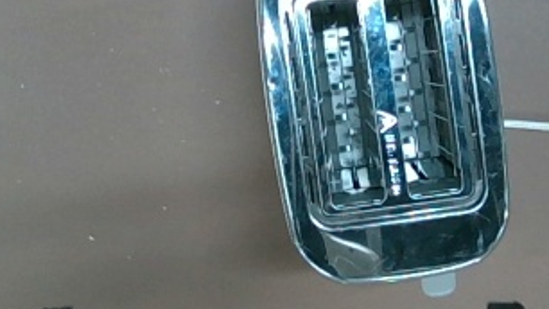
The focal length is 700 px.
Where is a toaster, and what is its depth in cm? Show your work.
Pixel: (390, 90)
Opposite edges: (268, 110), (496, 80)
Apparent size = sqrt((496 - 268)**2 + (110 - 80)**2) = 230 px
Real size ~ 15.5 cm
Distance from the camera = focal length * real size / apparent size = 700 * 15.5 / 230 = 47.2 cm
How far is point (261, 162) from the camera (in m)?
0.643
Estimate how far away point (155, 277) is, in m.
0.643
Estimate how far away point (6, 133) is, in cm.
64.2
